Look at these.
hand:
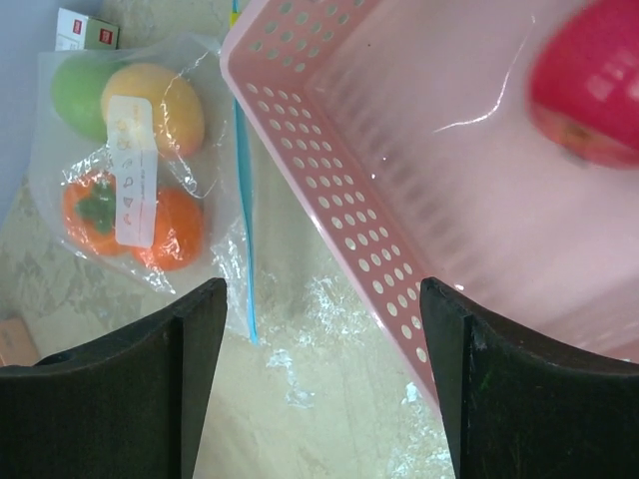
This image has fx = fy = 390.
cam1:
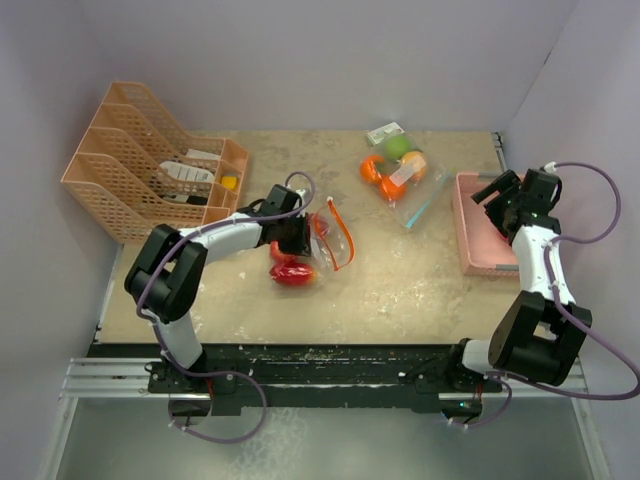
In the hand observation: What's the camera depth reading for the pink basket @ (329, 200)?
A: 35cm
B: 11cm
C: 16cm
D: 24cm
D
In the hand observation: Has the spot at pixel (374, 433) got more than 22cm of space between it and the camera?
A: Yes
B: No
A
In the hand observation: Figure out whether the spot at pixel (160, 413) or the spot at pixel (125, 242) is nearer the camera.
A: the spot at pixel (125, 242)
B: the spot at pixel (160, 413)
B
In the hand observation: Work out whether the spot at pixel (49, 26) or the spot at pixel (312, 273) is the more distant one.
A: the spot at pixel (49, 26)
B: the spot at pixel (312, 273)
A
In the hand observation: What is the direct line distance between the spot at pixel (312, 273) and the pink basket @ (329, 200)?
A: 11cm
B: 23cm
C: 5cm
A
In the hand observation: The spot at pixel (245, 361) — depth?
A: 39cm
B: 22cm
A
